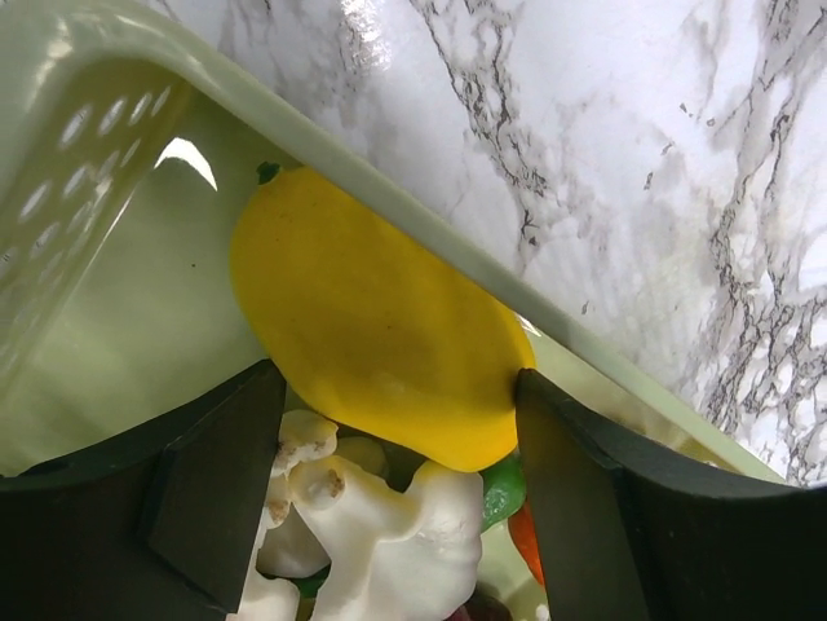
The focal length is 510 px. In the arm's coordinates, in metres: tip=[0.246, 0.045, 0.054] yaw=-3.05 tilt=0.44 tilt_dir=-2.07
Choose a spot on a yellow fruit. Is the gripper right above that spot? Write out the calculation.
Yellow fruit: at (374, 324)
Where the gripper would land: (395, 380)
Gap right in the picture ≈ -0.006 m
Gap up in the picture ≈ 0.025 m
Picture right, in the arm's axes = (cos(yaw), sin(yaw)) = (cos(-3.05), sin(-3.05)) = (-0.996, -0.091)
Picture up, in the arm's axes = (-sin(yaw), cos(yaw)) = (0.091, -0.996)
Move = gap right · picture right + gap up · picture up = -0.006 · (-0.996, -0.091) + 0.025 · (0.091, -0.996) = (0.008, -0.024) m
New position = tip + move = (0.246, 0.045) + (0.008, -0.024) = (0.254, 0.021) m
Length of the move = √(0.008² + (-0.024)²) = 0.025 m
Lined up (within 0.02 m)? 0.025 ≥ 0.02, so no
